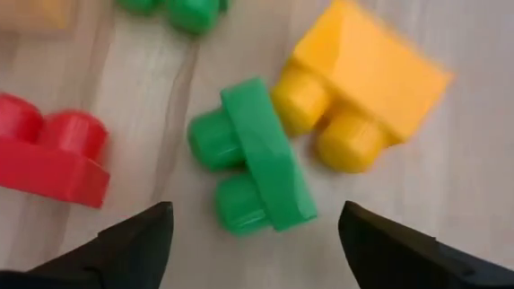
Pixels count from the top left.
1. can u tell if the yellow block at (361,81) is left or right of gripper
Tell me briefly.
Should be right.
2. How far is the green block at (253,169) from my fingertips, in meters? Tell me briefly.
About 0.018 meters from the green block at (253,169).
3. tcp to the yellow block at (361,81) along the approach axis, how far
Measure in meters. Tell me briefly.
0.030 meters or so.
4. How far to the left or right of where the gripper is pointing is the red block at (29,153), in meters? Answer in a sentence.
My estimate is 0.090 meters to the left.
5. Quick check: fingertips to the red block at (29,153), along the approach axis, how far, in meters? Tell me briefly.
0.011 meters in the pointing direction.
